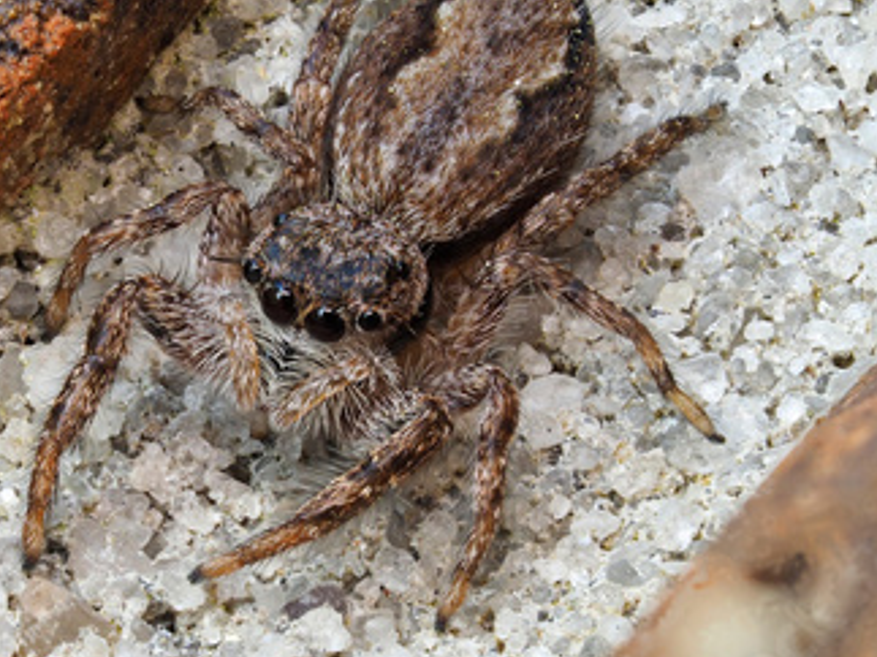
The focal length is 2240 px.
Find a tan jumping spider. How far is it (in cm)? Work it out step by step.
Pixel: (381, 245)
Endpoints: (33, 560), (587, 12)
Size in the image = sqrt((587 - 33)^2 + (560 - 12)^2) = 779 px
Real size: about 1.7 cm
Depth = focal length * real size / size in the image = 2240 * 1.7 / 779 = 4.9 cm
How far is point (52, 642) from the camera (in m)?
0.045
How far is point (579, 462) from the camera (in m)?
0.046
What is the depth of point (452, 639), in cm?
4.4
